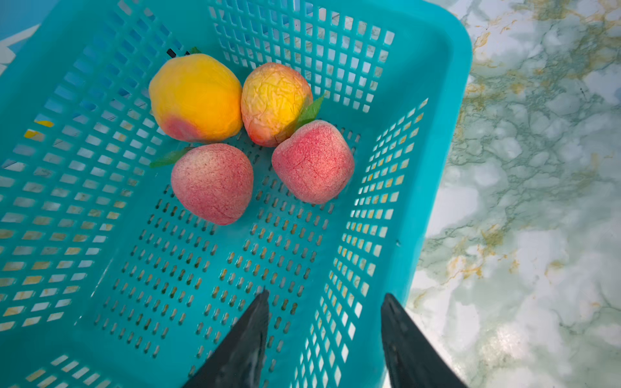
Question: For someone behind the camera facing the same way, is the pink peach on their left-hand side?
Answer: Yes

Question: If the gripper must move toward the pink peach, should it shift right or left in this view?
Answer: Left

